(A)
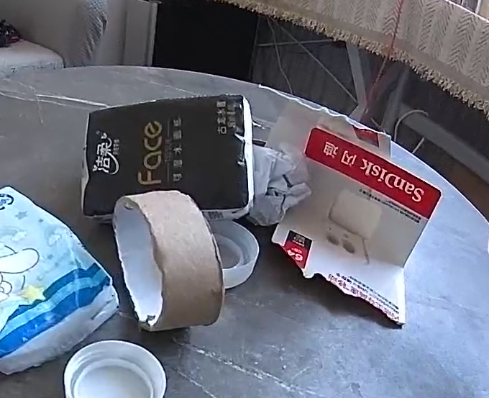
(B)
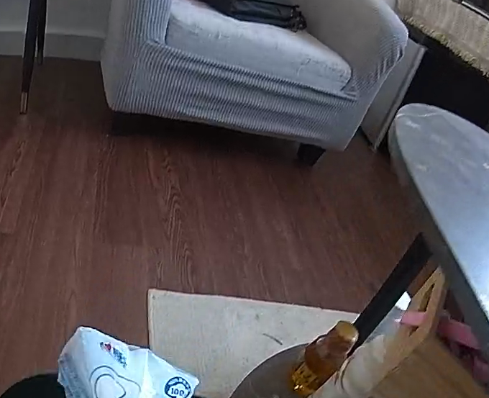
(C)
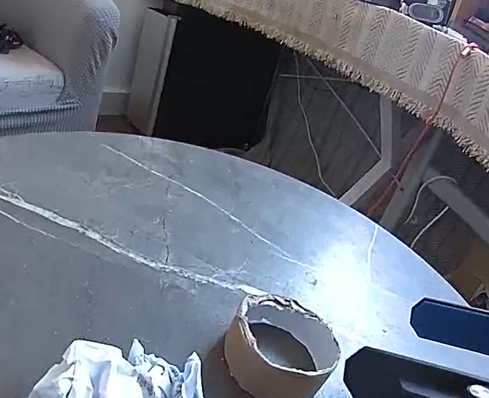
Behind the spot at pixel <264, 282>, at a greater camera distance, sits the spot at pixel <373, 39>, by sixty-five centimetres.
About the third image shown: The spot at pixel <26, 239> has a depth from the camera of twenty centimetres.
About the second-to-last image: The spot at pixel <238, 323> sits seventy-eight centimetres from the camera.
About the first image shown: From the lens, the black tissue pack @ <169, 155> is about nineteen centimetres away.
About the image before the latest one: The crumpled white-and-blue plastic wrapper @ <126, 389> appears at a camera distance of twelve centimetres.
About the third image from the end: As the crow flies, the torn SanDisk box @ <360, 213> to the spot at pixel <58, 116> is twenty-two centimetres.
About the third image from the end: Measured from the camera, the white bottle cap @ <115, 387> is thirteen centimetres away.
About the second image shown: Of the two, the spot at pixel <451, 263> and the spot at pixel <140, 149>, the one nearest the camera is the spot at pixel <451, 263>.
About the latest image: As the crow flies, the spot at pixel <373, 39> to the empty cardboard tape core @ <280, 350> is eighty-five centimetres.
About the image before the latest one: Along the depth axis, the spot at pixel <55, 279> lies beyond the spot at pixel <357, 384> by twenty-seven centimetres.
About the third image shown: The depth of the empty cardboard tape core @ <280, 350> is twenty centimetres.
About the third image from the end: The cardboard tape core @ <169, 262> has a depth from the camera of thirteen centimetres.
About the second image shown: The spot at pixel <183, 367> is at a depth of sixty-six centimetres.
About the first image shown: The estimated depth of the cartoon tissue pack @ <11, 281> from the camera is thirteen centimetres.
